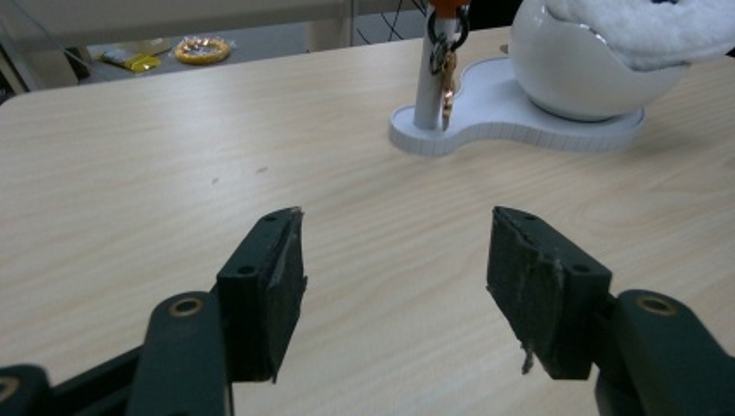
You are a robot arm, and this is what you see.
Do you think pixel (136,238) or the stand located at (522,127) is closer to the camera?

Pixel (136,238).

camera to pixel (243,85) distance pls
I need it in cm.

About 37.1 centimeters.

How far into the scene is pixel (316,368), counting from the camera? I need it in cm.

About 16.7 centimeters.

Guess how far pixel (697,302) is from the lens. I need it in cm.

About 20.2 centimeters.

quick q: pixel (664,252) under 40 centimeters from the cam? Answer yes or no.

Yes.

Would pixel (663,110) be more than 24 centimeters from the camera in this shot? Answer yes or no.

Yes.

